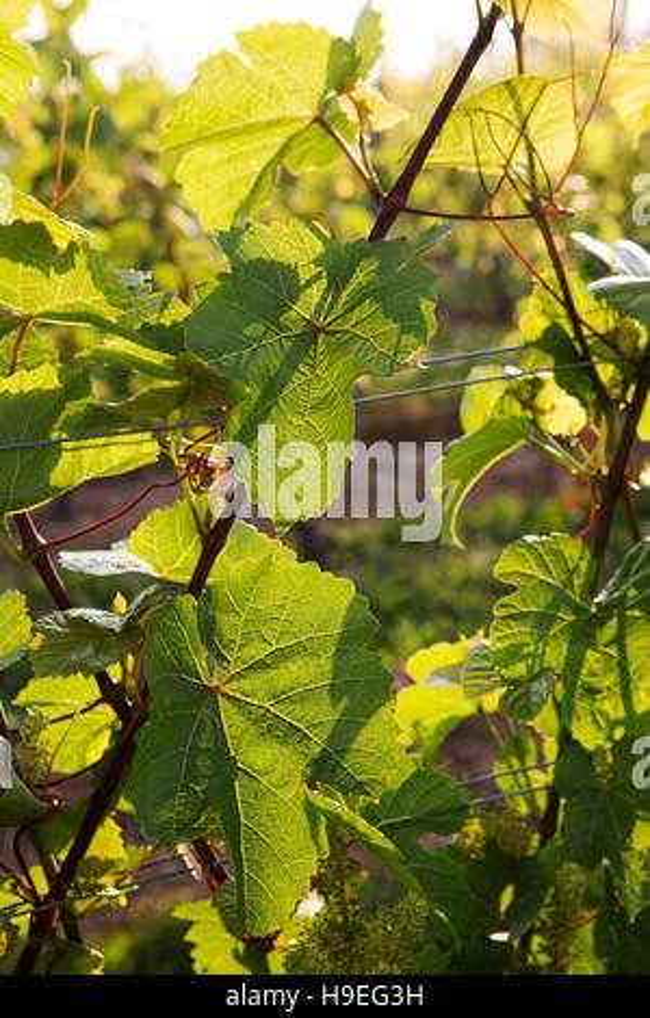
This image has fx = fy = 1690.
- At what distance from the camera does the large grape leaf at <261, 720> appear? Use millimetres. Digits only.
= 651
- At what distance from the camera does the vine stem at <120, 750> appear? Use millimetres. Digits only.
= 676
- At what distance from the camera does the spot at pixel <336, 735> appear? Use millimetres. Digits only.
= 649
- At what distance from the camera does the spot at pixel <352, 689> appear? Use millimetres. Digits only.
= 650
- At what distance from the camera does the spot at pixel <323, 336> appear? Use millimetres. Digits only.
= 638
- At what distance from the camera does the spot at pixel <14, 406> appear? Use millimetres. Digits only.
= 638
